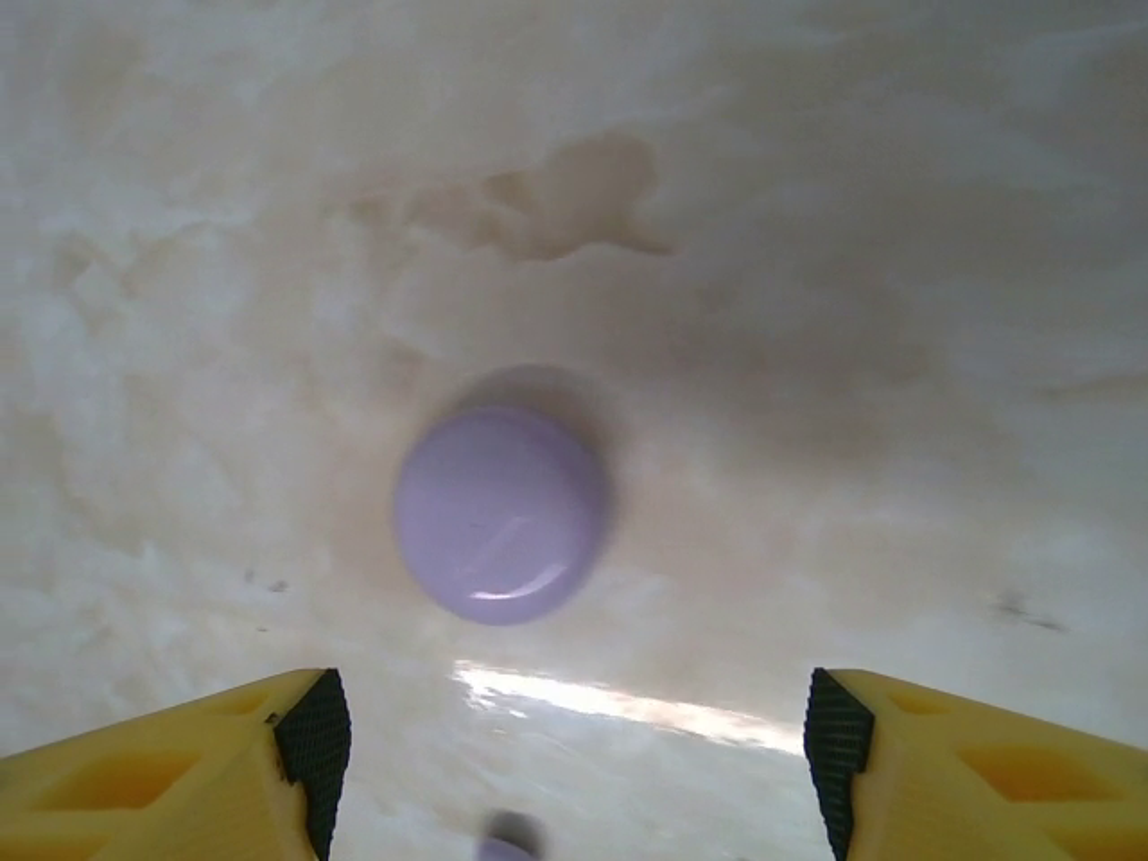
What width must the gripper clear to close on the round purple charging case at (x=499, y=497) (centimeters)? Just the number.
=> 4.6
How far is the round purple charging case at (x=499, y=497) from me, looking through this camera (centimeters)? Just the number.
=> 14.9
